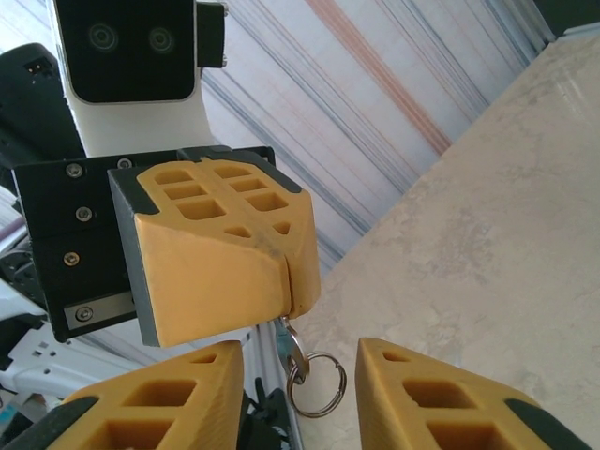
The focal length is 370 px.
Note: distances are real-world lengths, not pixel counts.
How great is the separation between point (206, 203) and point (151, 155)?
0.050m

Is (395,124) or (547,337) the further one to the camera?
(395,124)

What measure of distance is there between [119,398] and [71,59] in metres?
0.098

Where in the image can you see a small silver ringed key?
(292,344)

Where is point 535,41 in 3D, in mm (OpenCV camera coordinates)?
(426, -331, 660)

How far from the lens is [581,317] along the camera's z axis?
0.314m

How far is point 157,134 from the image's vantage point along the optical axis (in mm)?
136

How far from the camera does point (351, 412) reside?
437mm

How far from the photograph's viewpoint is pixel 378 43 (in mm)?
629

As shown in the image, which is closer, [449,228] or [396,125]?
[449,228]

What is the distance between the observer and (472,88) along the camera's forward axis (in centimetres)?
68.5

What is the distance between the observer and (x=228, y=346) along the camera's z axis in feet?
0.282

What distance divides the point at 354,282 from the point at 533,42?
0.545 meters

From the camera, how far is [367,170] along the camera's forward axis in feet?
2.302

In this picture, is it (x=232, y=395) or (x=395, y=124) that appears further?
(x=395, y=124)

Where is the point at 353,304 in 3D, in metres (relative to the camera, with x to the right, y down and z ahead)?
(0.082, 0.126, 0.573)

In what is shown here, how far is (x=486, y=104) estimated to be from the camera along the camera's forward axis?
2.296 ft

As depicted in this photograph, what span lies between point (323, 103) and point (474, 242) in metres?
0.351
